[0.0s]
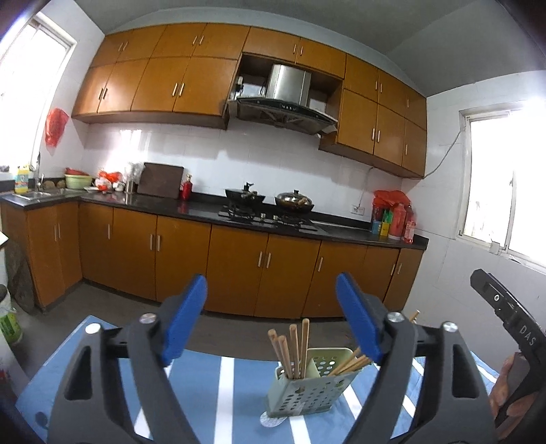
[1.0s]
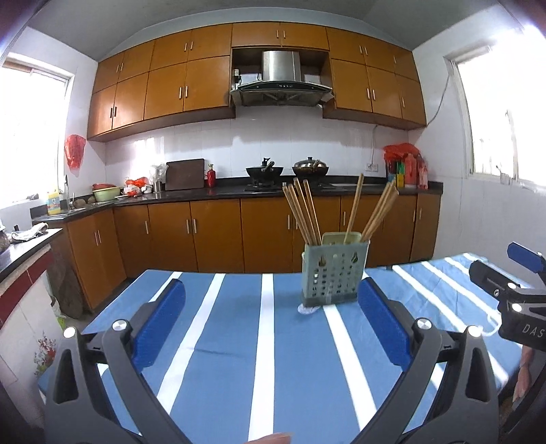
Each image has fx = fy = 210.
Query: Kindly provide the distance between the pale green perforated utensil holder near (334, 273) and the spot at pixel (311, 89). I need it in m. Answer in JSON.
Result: {"answer_m": 1.57}
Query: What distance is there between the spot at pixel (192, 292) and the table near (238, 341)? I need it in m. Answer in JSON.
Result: {"answer_m": 0.20}
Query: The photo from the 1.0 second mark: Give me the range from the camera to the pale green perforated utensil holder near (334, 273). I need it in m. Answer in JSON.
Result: {"answer_m": 0.39}
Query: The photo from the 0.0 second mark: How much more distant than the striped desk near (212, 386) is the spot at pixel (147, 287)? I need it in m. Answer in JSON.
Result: {"answer_m": 0.98}
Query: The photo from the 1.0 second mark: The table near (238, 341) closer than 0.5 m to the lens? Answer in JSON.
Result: {"answer": true}
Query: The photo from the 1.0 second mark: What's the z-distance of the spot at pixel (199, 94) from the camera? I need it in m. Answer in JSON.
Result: {"answer_m": 1.42}
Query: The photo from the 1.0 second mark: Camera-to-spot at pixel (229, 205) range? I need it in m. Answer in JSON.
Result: {"answer_m": 1.46}
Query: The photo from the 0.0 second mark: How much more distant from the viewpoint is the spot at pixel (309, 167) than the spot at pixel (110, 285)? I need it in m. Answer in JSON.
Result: {"answer_m": 0.65}
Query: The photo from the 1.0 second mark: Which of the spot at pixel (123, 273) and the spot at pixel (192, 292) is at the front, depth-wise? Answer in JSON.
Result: {"answer": "spot at pixel (192, 292)"}
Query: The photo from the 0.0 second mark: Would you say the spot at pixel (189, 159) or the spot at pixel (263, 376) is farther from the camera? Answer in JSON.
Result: {"answer": "spot at pixel (189, 159)"}
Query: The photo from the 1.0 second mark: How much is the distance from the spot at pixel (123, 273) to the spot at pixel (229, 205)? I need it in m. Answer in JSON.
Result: {"answer_m": 1.18}
